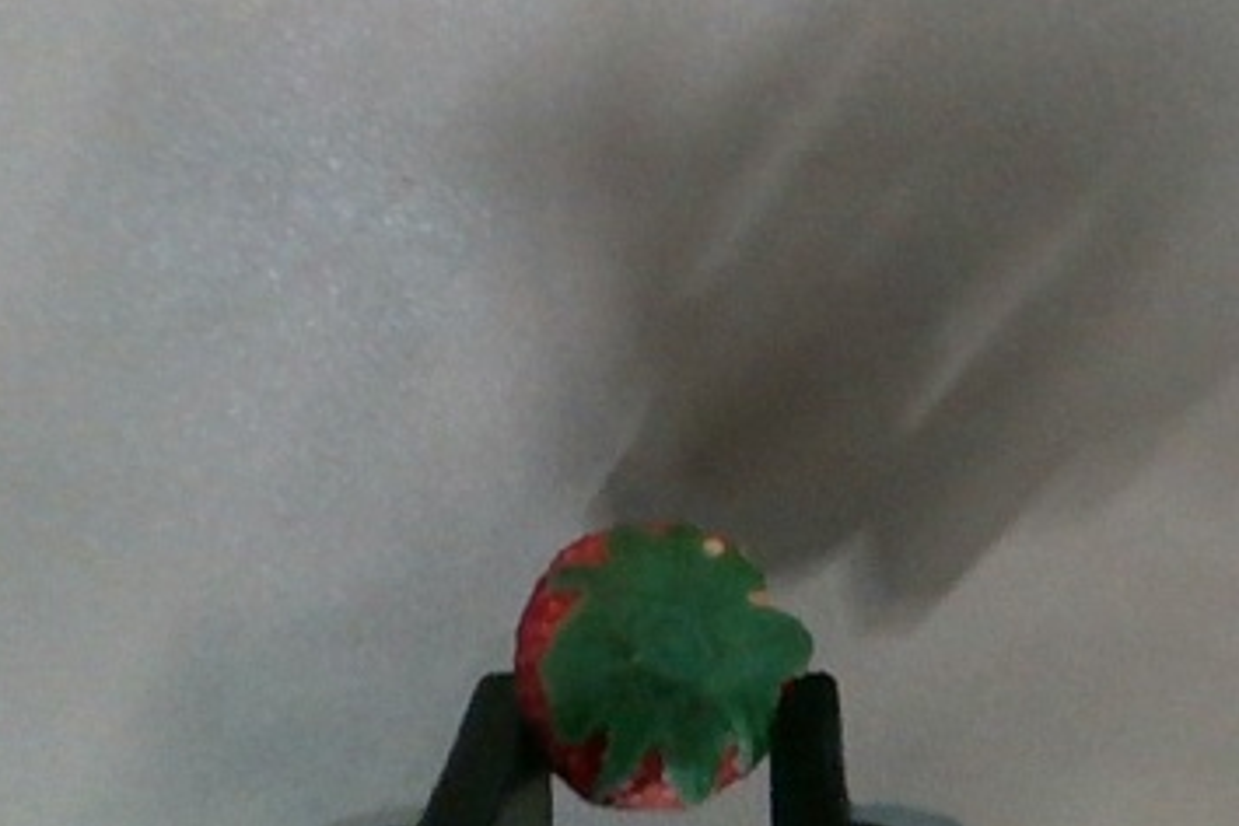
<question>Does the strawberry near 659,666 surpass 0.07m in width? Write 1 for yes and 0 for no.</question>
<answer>0</answer>
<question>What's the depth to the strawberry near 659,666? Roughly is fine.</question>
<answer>14cm</answer>
